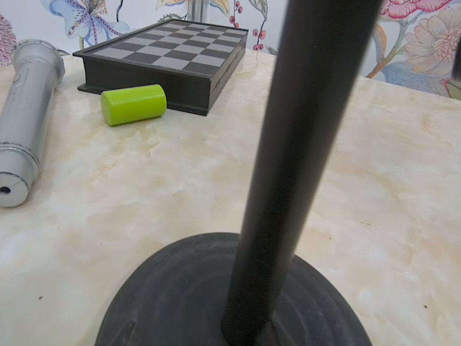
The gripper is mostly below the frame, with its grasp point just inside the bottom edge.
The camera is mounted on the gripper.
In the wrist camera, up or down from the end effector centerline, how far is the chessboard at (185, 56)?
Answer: Up by 0.05 m.
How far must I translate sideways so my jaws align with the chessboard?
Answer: Left by 0.02 m.
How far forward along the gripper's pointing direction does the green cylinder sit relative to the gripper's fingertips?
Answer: 0.20 m.
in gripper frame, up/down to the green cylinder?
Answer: Up by 0.02 m.
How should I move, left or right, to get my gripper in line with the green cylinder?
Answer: Left.
